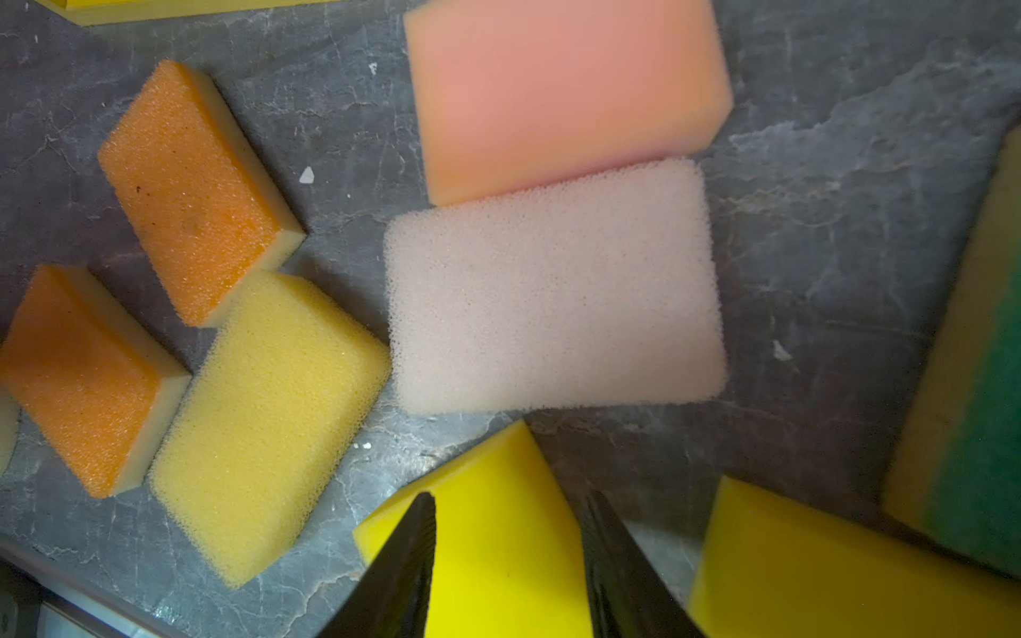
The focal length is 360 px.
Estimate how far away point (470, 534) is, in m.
0.119
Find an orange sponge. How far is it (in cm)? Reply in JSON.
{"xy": [203, 204], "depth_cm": 17.2}
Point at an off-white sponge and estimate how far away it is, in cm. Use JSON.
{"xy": [554, 302], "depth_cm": 11.9}
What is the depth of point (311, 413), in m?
0.143
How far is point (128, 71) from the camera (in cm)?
22.4
